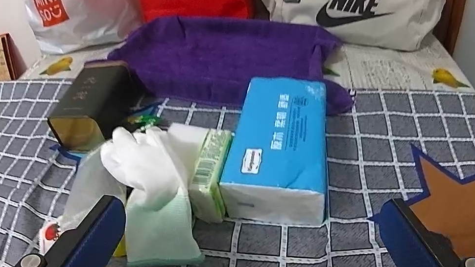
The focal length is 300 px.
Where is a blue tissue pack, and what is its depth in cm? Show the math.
Pixel: (280, 147)
Edge pixels: (229, 151), (326, 153)
Size in pixels = √((326 - 229)² + (153 - 151)²) = 97 px
Actual size ≈ 8.5 cm
Distance from the camera = focal length · actual size / size in pixels = 300 · 8.5 / 97 = 26.3 cm
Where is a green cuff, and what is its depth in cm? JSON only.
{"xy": [160, 233], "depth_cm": 22.1}
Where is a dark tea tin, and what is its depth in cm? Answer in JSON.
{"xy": [94, 103], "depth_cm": 32.5}
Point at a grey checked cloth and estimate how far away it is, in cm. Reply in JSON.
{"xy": [383, 132], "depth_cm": 34.4}
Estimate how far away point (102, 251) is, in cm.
8.4
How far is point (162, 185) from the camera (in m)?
0.229
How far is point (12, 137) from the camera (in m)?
0.368
